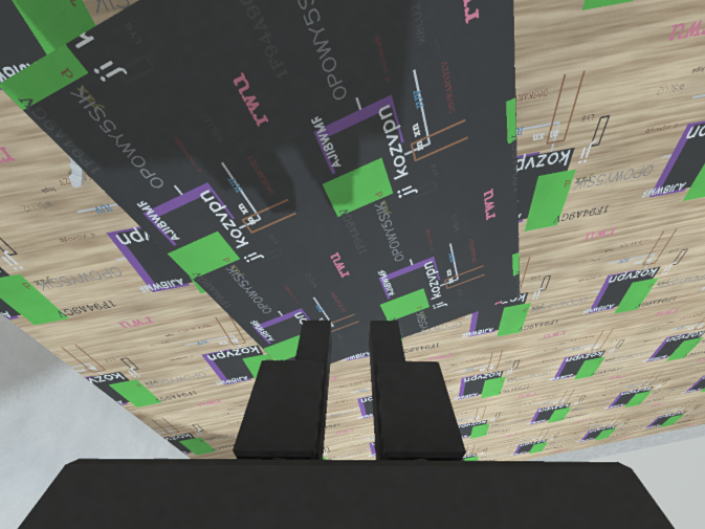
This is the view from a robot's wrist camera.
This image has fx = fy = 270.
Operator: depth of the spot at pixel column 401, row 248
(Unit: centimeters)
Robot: 17.4 cm
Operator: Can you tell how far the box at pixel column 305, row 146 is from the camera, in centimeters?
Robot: 13.2 cm
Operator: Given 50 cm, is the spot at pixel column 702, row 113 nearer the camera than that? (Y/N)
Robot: Y
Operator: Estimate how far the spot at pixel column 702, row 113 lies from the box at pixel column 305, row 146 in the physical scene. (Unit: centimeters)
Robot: 30.7 cm
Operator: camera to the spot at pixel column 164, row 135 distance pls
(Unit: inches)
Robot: 4.8 in
